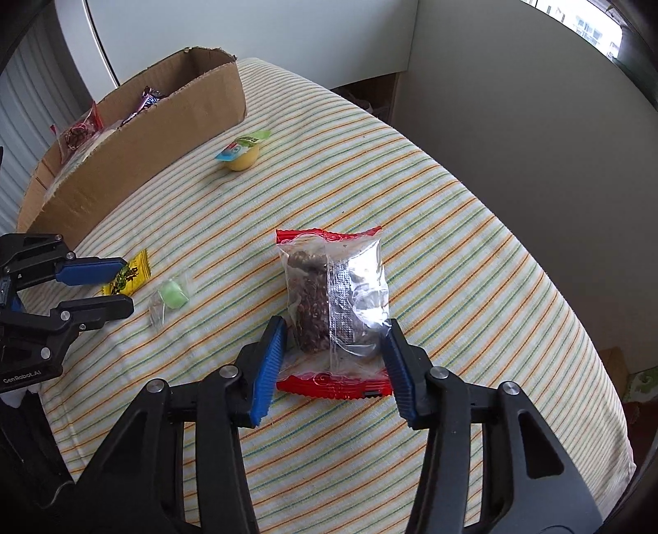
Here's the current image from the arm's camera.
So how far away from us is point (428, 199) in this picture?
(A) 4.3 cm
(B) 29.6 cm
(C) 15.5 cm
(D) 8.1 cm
(C) 15.5 cm

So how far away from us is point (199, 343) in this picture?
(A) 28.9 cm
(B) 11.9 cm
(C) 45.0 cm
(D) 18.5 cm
(B) 11.9 cm

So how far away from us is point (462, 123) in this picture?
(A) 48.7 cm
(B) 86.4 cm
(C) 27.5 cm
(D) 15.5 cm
(A) 48.7 cm

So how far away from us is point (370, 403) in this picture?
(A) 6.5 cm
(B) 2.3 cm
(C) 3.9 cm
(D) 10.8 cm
(D) 10.8 cm

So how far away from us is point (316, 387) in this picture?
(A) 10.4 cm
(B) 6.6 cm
(A) 10.4 cm

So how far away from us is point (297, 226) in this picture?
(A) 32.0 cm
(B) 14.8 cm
(B) 14.8 cm

